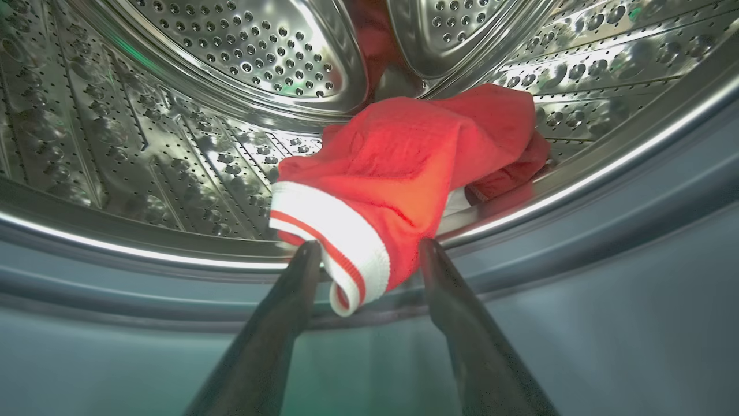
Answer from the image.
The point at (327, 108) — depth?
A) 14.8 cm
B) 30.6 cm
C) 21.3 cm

B) 30.6 cm

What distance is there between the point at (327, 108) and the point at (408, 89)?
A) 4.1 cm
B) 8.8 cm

B) 8.8 cm

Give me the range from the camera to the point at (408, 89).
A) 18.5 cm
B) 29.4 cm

B) 29.4 cm

